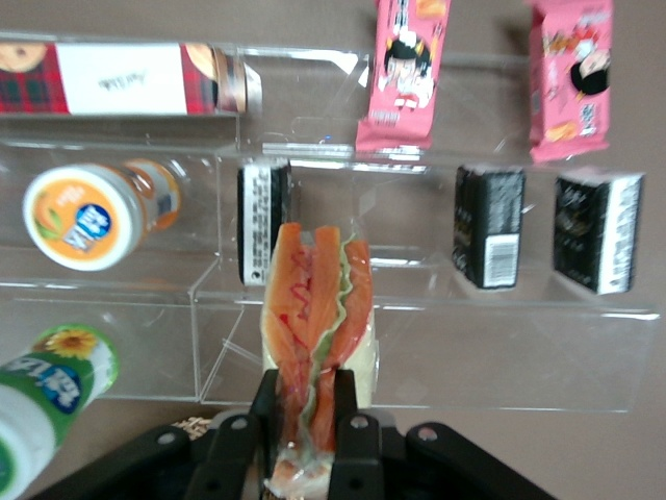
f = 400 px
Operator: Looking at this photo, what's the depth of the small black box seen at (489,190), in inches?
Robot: 9.1 in
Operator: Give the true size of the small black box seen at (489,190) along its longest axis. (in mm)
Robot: 75 mm
